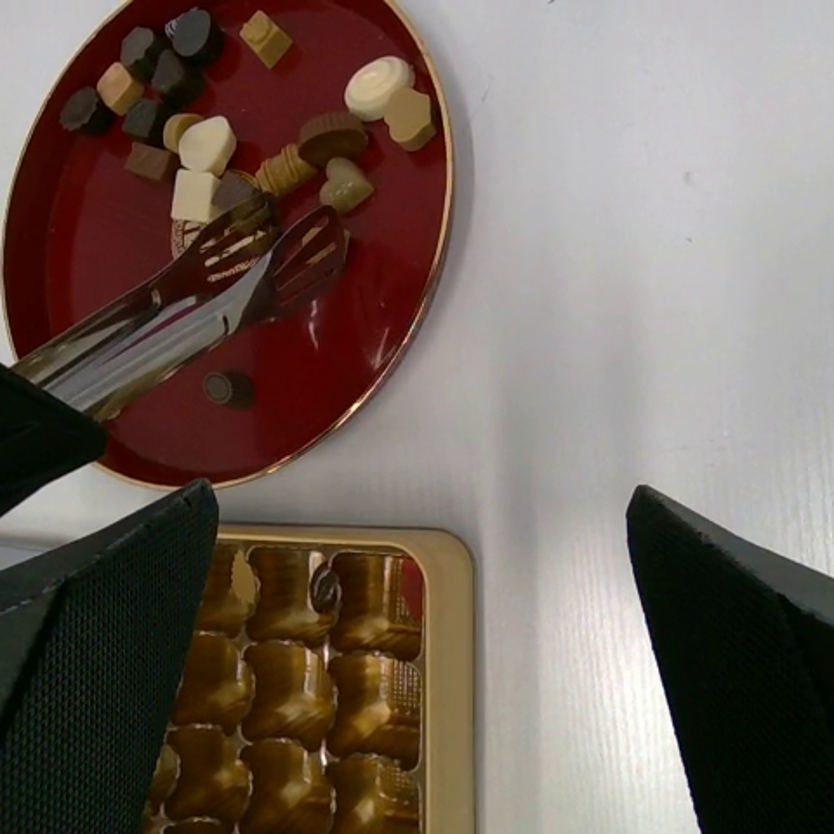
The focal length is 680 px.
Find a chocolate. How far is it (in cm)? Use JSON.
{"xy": [84, 113], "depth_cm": 41.8}
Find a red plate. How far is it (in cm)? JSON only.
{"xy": [87, 226], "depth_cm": 43.3}
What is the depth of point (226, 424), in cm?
37.7
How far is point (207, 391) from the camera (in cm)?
36.4
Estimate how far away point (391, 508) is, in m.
0.340
